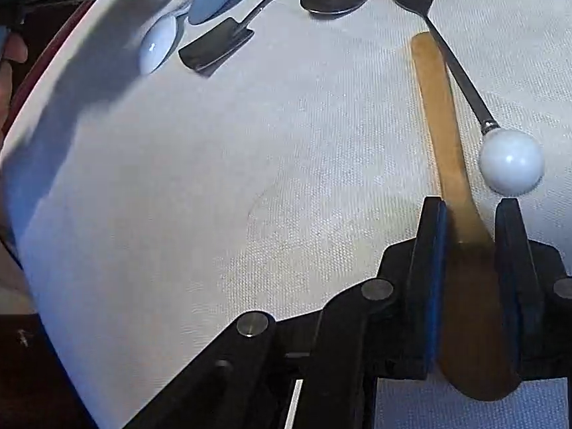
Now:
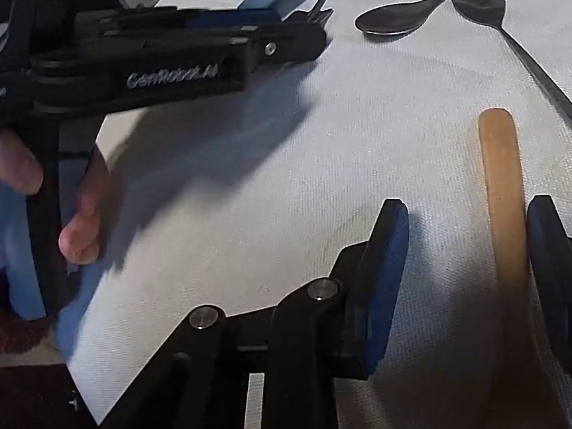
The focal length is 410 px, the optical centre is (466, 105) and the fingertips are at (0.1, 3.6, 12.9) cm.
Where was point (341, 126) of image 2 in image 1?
[275, 97]
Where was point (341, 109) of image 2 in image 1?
[276, 80]
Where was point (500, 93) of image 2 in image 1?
[416, 80]
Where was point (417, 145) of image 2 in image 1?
[337, 122]
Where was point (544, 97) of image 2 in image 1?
[456, 88]
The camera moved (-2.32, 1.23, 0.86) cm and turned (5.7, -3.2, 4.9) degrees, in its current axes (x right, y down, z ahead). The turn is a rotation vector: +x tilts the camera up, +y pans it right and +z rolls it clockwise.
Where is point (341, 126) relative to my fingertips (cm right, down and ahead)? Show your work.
In image 1: (275, 97)
Lens distortion: too large to triangulate
Depth ≈ 16.2 cm
Right of the camera ≈ -5.2 cm
Down from the camera ≈ 0.9 cm
Offset = (right, down, depth) − fingertips = (-5.2, 0.9, 16.2) − (0.1, 3.6, 12.9) = (-5.3, -2.7, 3.3) cm
If I closed now, would that point be between the fingertips? no
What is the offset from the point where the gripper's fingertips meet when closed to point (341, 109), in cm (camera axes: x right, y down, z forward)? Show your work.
In image 1: (276, 80)
Lens distortion: too large to triangulate
Depth ≈ 16.9 cm
Right of the camera ≈ -5.3 cm
Down from the camera ≈ 0.2 cm
Offset = (right, down, depth) − fingertips = (-5.3, 0.2, 16.9) − (0.1, 3.6, 12.9) = (-5.4, -3.4, 4.0) cm
If I closed now, would that point be between the fingertips? no
